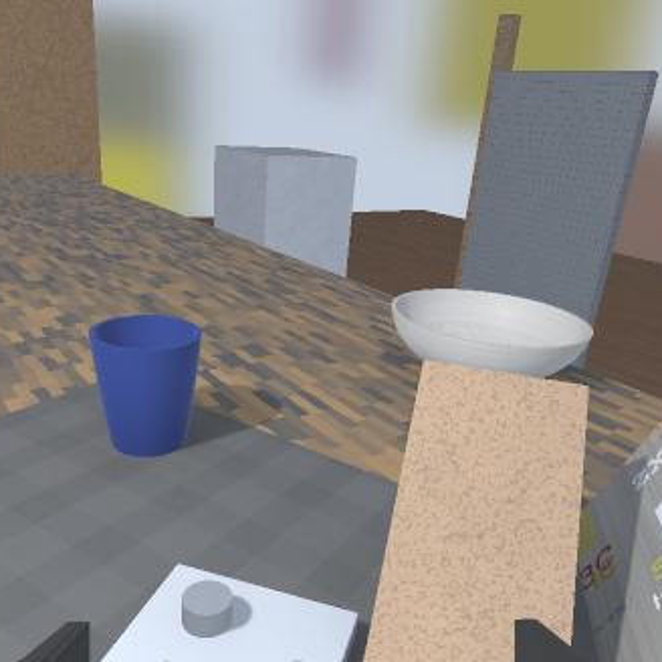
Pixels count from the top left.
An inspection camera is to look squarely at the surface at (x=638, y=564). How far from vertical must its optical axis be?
67 deg
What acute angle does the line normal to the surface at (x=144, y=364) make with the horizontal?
5 deg
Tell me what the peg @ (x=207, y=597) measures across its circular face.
1.7 centimetres
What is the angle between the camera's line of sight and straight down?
72 deg
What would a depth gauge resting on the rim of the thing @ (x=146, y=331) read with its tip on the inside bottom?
5.9 centimetres
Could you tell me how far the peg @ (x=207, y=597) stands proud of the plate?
1.0 centimetres
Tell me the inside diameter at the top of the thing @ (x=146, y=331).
5.2 centimetres
